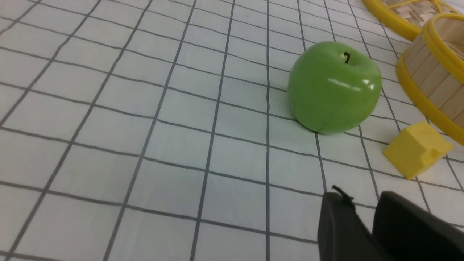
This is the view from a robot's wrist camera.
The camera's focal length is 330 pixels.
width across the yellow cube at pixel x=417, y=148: 4.8 centimeters.
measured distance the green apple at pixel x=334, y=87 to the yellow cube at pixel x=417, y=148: 9.6 centimeters.
